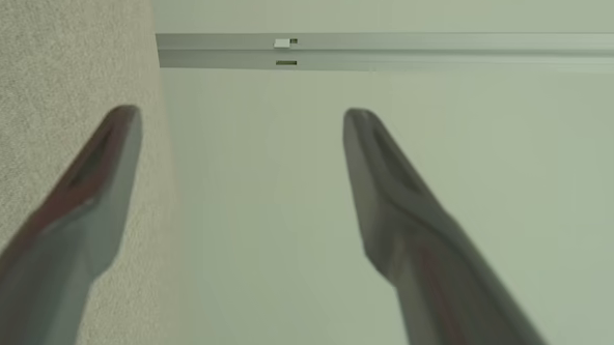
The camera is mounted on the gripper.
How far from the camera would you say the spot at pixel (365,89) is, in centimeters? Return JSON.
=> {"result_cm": 87.6}
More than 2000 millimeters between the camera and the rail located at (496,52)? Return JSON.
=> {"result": false}
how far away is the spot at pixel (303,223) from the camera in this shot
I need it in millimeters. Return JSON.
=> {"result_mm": 1071}
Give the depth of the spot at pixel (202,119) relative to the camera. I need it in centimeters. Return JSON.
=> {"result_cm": 91.0}
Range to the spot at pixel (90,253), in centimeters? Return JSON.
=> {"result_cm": 7.7}
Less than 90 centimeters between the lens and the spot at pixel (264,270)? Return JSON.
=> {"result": false}
